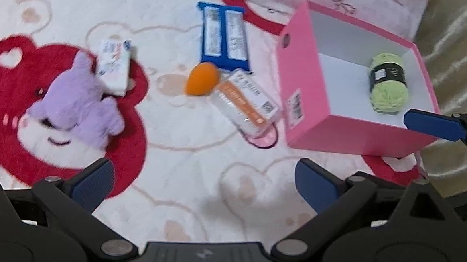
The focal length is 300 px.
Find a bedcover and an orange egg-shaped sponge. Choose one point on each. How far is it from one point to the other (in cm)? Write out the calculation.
Bedcover: at (0, 6), depth ≈ 37.8 cm
Orange egg-shaped sponge: at (202, 79), depth ≈ 40.1 cm
Gap in the image plane ≈ 34.0 cm
Depth gap = 40.1 - 37.8 = 2.3 cm
Total distance = √(gap in the image plane² + depth gap²) = √(34.0² + 2.3²) = 34.1 cm
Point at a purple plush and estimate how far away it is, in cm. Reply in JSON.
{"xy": [79, 101], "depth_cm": 31.7}
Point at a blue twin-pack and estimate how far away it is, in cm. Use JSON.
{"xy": [225, 38], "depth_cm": 45.4}
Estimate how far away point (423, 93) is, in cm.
44.2
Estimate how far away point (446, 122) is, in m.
0.174
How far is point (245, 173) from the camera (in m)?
0.374
